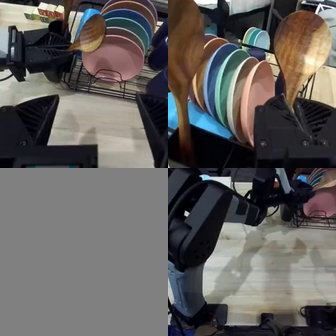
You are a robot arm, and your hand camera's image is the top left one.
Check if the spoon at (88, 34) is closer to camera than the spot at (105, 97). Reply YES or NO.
YES

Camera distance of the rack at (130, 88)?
21.3 in

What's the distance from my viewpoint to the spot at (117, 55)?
18.9 in

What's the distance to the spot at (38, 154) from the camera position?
3.9 in

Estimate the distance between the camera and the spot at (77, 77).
22.0 in

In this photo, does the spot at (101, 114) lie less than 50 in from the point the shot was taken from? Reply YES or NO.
YES

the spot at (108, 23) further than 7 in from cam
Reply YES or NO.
YES

